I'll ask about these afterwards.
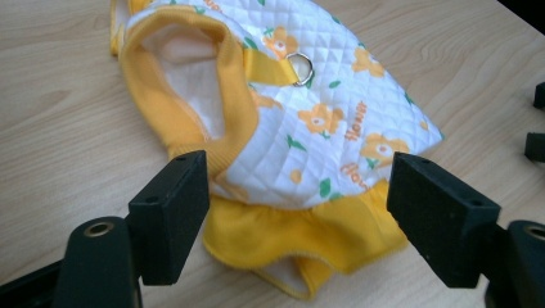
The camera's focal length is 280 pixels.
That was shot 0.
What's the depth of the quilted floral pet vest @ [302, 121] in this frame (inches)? 7.0
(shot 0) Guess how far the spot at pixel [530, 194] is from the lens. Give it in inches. 8.0
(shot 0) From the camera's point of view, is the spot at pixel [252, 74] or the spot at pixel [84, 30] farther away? spot at pixel [84, 30]
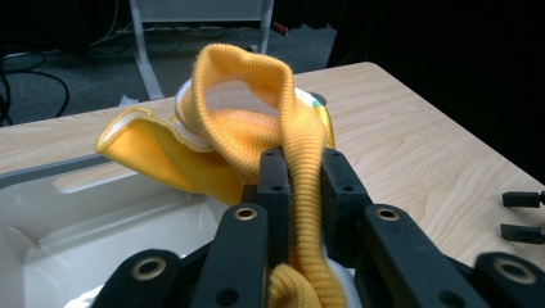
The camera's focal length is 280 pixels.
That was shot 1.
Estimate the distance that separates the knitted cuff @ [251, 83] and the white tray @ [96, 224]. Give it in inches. 9.9
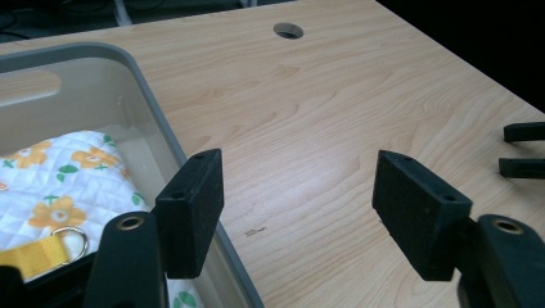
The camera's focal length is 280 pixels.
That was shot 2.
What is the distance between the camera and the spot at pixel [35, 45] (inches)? 13.2
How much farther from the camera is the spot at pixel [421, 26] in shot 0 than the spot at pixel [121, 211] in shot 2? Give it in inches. 3.5
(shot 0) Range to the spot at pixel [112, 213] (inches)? 5.8
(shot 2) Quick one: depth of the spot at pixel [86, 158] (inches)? 8.2
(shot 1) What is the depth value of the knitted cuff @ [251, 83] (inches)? 5.4
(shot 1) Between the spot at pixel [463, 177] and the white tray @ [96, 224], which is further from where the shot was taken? spot at pixel [463, 177]
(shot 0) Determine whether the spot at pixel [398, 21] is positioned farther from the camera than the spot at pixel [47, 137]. yes
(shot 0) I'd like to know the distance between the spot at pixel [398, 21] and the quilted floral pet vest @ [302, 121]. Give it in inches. 7.4
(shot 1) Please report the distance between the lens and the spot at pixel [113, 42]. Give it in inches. 66.2
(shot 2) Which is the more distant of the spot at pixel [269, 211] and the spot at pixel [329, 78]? spot at pixel [329, 78]
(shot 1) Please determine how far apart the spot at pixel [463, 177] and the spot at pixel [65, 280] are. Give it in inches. 21.2
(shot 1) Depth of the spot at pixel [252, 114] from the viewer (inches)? 5.3
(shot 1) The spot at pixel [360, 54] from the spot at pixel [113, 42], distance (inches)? 56.8
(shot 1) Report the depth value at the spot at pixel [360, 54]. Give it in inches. 54.5
